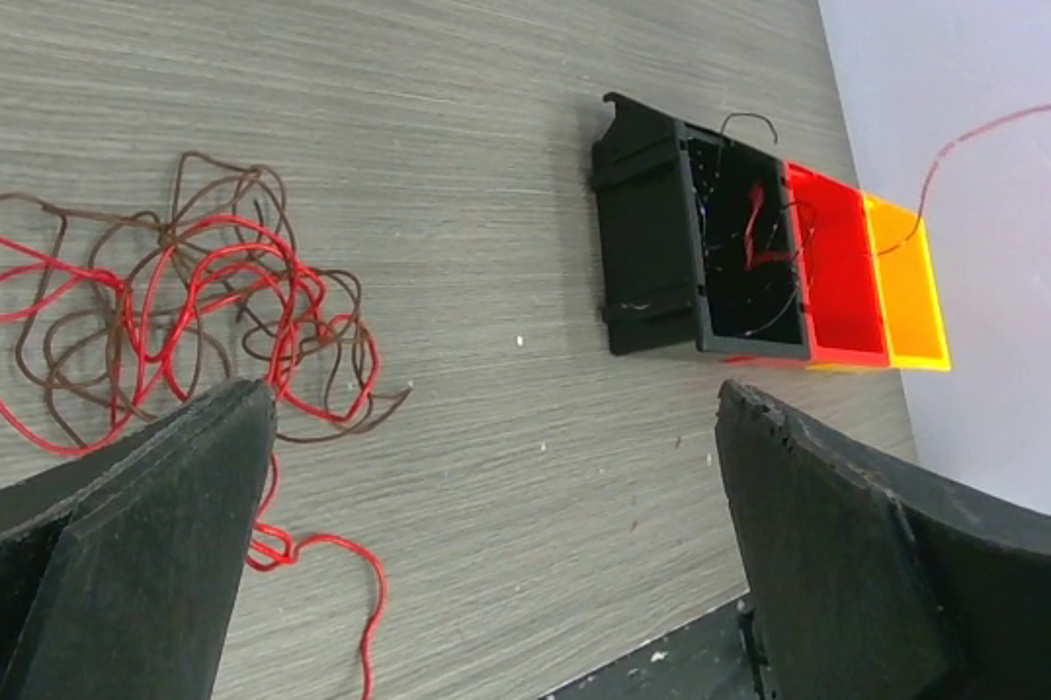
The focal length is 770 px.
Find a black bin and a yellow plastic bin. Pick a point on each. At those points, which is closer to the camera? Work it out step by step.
Black bin: at (674, 184), depth ~ 45.1 cm
Yellow plastic bin: at (905, 268), depth ~ 67.9 cm
Depths: 45.1 < 67.9
Closer: black bin
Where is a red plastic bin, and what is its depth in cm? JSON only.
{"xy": [827, 210], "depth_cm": 61.8}
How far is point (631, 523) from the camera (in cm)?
47.5
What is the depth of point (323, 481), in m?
0.347
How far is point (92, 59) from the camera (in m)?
0.317
